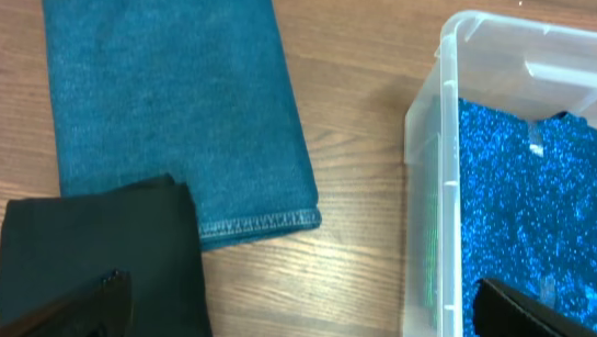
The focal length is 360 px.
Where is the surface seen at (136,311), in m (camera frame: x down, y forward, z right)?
(0.105, 0.262, -0.119)

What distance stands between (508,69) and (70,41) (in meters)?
0.42

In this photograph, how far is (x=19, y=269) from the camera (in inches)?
10.15

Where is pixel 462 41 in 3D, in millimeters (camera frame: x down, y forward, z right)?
(-110, 305, 143)

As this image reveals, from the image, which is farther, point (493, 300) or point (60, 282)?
point (60, 282)

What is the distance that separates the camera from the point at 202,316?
288 millimetres

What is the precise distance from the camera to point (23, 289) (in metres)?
0.26

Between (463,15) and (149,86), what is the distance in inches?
11.18

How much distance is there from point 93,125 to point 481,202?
370mm

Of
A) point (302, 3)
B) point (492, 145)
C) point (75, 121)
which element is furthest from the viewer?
point (302, 3)

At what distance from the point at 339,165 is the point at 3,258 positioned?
295 mm

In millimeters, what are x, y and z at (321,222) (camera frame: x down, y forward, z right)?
(54, 362, 23)

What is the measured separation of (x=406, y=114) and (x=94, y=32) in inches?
13.30

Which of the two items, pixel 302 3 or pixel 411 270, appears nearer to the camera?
pixel 411 270

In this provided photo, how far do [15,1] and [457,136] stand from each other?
0.50 metres

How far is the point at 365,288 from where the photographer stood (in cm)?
34.6

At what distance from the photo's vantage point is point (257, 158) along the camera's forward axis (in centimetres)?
32.3

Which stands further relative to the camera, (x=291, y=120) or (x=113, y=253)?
(x=291, y=120)

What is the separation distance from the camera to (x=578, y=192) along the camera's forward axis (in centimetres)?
34.3

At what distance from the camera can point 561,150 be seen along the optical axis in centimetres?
35.6

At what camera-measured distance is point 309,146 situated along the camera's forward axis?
387 millimetres

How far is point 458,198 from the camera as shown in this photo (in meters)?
0.24

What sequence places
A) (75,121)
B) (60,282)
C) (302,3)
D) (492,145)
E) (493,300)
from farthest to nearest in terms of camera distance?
(302,3), (492,145), (75,121), (60,282), (493,300)
